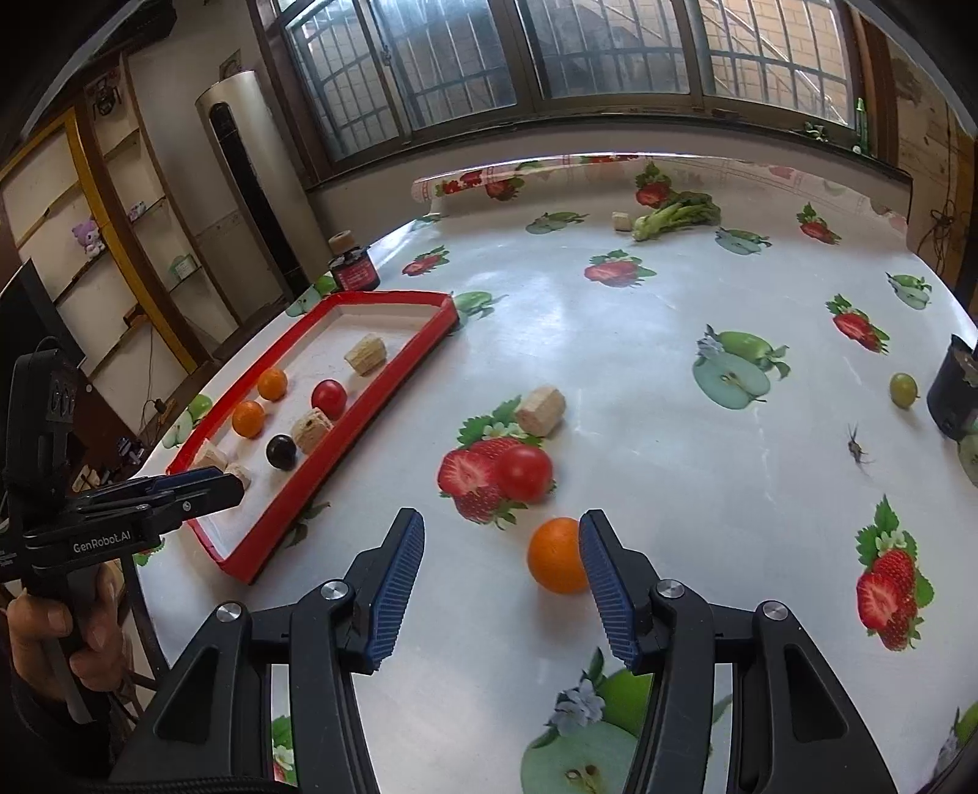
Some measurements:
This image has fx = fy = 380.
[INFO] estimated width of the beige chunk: 0.034m
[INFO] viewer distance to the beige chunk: 0.224m
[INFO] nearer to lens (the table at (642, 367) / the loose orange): The loose orange
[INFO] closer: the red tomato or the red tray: The red tomato
